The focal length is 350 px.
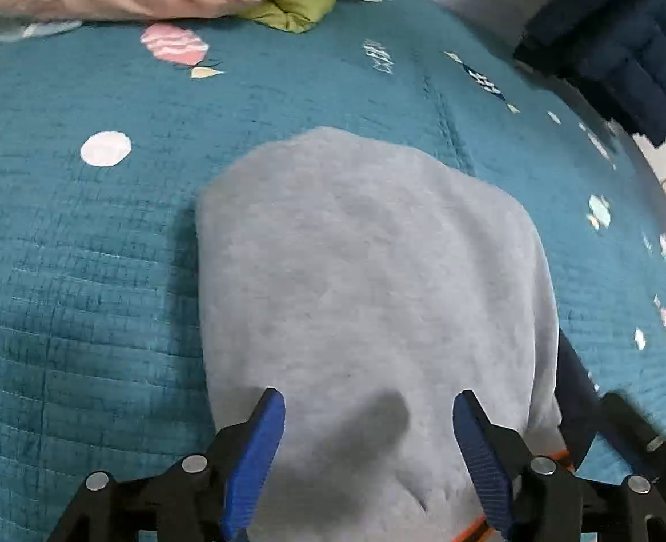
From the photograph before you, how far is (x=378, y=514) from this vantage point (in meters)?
0.121

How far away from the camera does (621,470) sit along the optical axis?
0.251m

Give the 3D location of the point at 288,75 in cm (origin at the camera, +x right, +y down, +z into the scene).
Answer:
(-5.1, -20.7, 32.8)

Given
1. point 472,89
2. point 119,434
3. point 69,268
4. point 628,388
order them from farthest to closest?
point 472,89 → point 628,388 → point 69,268 → point 119,434

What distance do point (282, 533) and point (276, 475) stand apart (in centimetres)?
2.8

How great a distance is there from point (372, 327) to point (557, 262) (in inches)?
13.00

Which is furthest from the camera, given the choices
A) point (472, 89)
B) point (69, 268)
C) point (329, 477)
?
point (472, 89)

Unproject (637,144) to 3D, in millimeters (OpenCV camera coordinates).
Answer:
(1066, -501, 845)

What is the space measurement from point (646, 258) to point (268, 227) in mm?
826

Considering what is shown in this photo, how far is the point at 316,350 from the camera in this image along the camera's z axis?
0.447 feet

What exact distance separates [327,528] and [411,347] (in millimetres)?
87

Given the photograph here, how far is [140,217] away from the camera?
204 mm

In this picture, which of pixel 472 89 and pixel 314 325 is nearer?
pixel 314 325

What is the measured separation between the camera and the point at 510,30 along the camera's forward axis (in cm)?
79.9

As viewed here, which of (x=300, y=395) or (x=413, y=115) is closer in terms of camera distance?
(x=300, y=395)

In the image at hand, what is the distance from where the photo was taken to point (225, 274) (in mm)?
143

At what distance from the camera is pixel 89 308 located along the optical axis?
16.8cm

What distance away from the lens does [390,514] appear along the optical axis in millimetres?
122

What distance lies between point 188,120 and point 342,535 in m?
0.299

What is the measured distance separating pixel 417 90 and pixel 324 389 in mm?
414

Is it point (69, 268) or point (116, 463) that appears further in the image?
point (69, 268)

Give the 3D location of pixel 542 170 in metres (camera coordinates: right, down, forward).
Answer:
(0.317, -0.164, 0.458)

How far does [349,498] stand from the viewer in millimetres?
121
